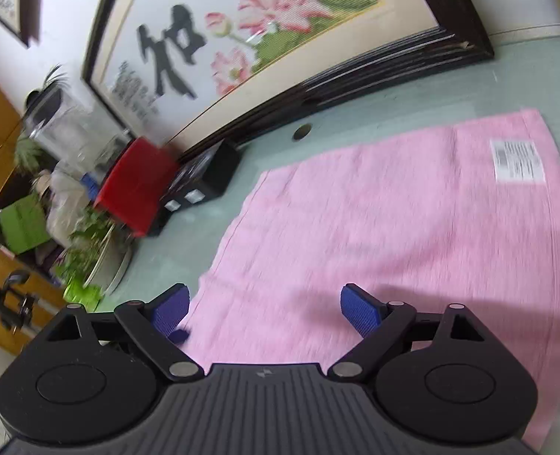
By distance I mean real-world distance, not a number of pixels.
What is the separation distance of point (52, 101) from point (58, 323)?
0.658 metres

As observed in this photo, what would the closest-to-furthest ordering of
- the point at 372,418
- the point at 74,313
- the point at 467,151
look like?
the point at 372,418 → the point at 74,313 → the point at 467,151

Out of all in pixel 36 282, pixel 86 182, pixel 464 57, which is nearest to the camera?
pixel 464 57

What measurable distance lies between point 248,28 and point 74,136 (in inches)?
18.72

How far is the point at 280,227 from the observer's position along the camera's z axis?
274 mm

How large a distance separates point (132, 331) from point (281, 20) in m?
0.375

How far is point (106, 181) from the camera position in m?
0.502

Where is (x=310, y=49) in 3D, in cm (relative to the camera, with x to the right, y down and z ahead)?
(4.2, -23.1, 30.4)

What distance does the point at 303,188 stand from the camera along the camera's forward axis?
0.292 m

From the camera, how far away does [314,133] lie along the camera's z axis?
0.354 meters

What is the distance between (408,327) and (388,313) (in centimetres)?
1.9

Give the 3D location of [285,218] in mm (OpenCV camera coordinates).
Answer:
(5, -10, 281)

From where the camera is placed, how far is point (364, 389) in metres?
0.051

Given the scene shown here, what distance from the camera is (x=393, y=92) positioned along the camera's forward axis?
281 mm

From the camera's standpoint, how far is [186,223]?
1.628ft

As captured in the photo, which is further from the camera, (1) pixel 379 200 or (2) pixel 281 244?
(2) pixel 281 244

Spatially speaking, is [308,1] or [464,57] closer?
[464,57]

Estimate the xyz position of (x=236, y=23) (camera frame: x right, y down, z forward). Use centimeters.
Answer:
(-6.0, -29.5, 31.7)

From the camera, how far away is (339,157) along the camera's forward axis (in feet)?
0.929

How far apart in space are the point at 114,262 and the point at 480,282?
0.729 metres

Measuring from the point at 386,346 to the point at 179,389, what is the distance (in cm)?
5.4

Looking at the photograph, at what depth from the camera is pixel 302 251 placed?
0.755 feet

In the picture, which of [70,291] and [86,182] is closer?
[70,291]
